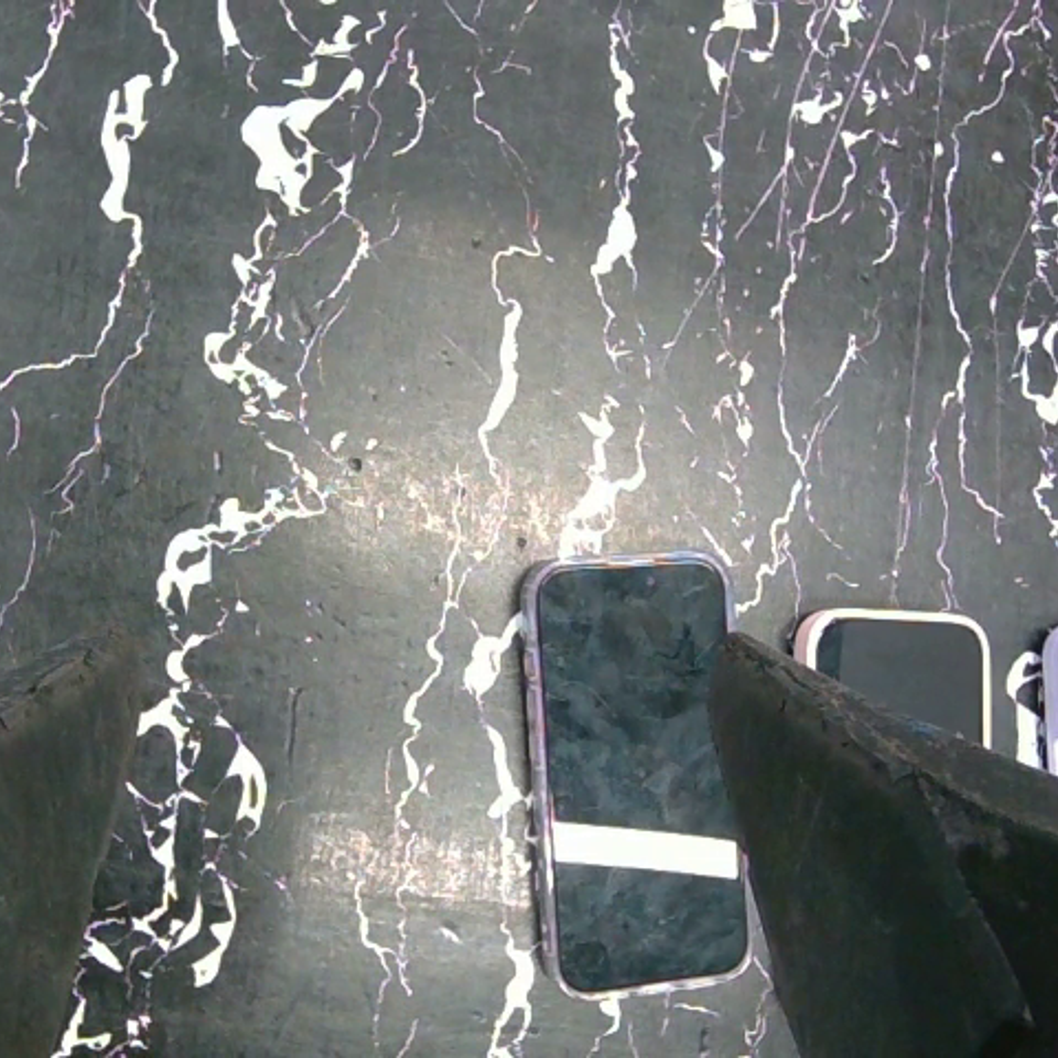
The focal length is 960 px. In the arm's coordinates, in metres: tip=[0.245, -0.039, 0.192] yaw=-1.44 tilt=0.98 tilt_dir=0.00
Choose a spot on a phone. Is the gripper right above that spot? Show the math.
Phone: pixel (644, 924)
Spot straight below the gripper: (332, 639)
Offset right in the image ≈ 0.109 m
Offset up in the image ≈ -0.099 m
Image right, in the arm's axes = (cos(yaw), sin(yaw)) = (cos(-1.44), sin(-1.44)) = (0.130, -0.991)
Image up, in the arm's axes = (-sin(yaw), cos(yaw)) = (0.991, 0.130)
Move = offset right × image right + offset up × image up = 0.109 × (0.130, -0.991) + (-0.099) × (0.991, 0.130) = (-0.084, -0.121) m
New position = tip + move = (0.245, -0.039) + (-0.084, -0.121) = (0.161, -0.160) m
Distance to move = √((-0.084)² + (-0.121)²) = 0.147 m
Lined up (within 0.02 m)? 0.147 ≥ 0.02, so no
